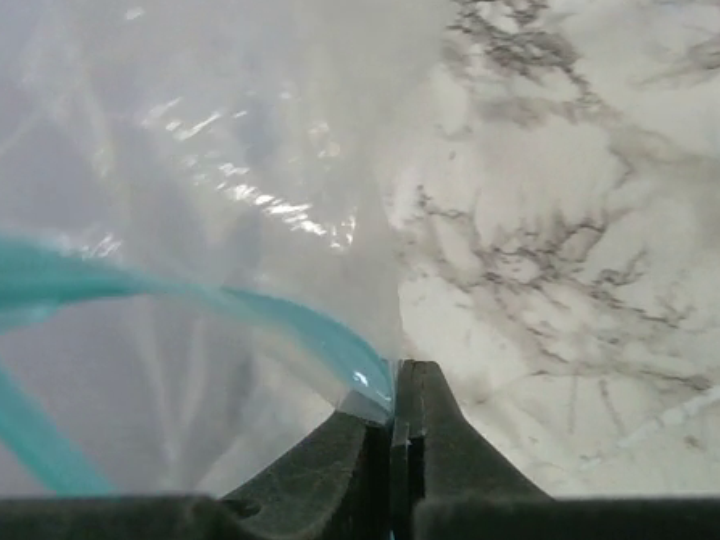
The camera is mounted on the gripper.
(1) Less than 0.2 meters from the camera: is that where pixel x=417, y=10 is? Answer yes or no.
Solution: no
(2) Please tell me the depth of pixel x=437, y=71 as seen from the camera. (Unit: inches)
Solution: 16.2 inches
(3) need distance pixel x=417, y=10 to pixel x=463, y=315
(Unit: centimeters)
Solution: 18.7 centimeters
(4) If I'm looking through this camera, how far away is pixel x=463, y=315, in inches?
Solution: 15.5 inches
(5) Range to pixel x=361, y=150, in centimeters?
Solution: 48.0 centimeters
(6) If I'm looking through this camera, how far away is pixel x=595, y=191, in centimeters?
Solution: 30.8 centimeters
